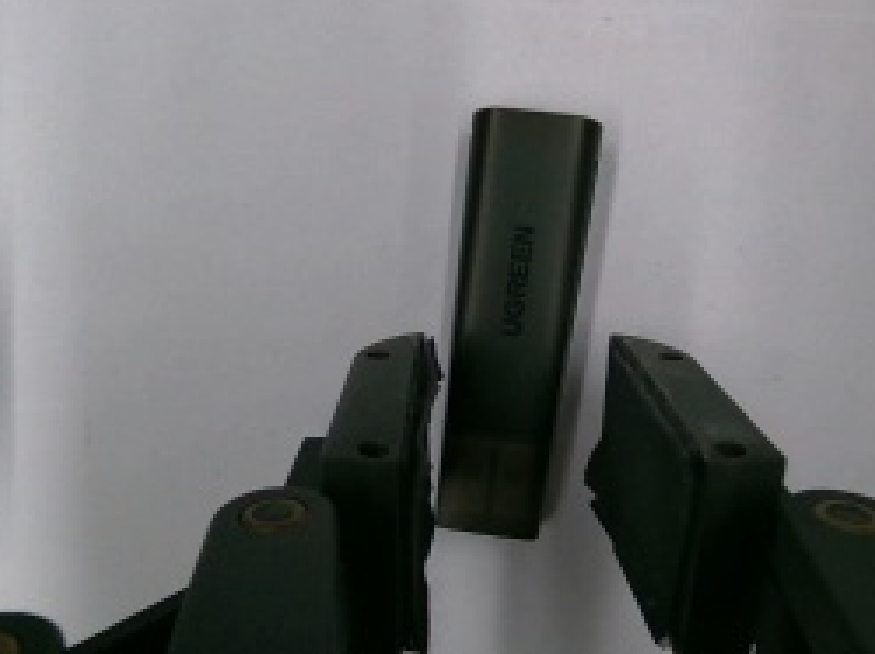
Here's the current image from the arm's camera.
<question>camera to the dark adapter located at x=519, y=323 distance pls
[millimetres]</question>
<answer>108 millimetres, roughly.</answer>
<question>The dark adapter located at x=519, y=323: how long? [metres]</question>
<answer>It comes to about 0.059 metres.</answer>
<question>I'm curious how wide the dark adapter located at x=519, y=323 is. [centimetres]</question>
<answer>Approximately 1.7 centimetres.</answer>
